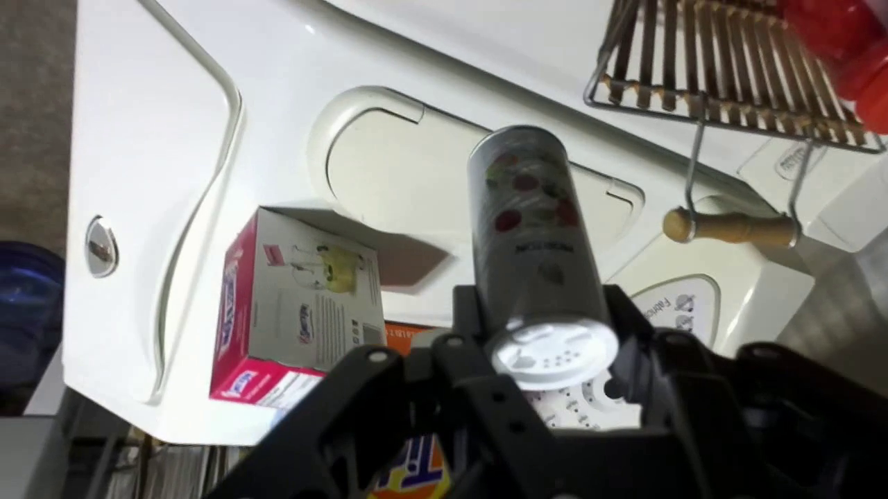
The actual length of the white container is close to 97 millimetres.
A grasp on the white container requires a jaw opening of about 38 millimetres.
